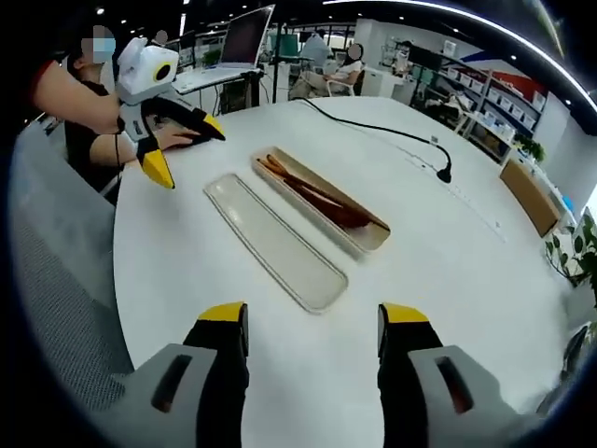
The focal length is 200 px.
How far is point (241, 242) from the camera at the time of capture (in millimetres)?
214

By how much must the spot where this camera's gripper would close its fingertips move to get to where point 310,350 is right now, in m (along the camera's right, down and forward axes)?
(-0.010, 0.060, 0.017)

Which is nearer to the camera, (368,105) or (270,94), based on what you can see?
(368,105)

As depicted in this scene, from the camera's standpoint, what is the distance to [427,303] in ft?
0.581

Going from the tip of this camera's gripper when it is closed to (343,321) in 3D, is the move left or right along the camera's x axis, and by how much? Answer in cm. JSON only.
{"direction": "right", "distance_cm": 2.1}

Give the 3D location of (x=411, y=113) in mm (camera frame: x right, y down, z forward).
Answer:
(464, -473, 710)

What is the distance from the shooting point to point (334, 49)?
2.705 metres

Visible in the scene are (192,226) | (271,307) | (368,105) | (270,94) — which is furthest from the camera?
(270,94)

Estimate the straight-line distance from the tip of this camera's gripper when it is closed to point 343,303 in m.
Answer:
0.061

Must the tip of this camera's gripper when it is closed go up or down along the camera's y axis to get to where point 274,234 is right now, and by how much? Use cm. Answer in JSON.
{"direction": "up", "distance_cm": 3.7}

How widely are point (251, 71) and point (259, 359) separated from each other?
26.15 inches

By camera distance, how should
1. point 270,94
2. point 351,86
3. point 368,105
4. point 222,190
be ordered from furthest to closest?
point 351,86, point 270,94, point 368,105, point 222,190

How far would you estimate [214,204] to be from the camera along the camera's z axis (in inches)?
9.79

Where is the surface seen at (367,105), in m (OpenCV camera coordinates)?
(0.224, -0.432, 0.649)

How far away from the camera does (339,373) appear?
0.429ft

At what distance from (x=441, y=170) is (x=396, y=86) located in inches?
151.18

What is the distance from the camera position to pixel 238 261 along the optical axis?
0.198 m

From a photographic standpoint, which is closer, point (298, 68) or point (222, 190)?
point (222, 190)

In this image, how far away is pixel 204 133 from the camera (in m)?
0.239

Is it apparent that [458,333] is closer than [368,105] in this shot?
Yes

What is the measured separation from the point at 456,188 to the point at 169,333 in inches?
21.03

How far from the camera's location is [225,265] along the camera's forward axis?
0.632 feet

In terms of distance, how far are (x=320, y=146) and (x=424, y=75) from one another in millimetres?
4103

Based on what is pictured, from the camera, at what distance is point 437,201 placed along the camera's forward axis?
29.8 cm

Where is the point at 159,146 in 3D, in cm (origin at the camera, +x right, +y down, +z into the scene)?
(-32.9, -16.0, 32.4)

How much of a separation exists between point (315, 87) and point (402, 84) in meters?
2.260

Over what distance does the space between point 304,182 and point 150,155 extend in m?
0.200
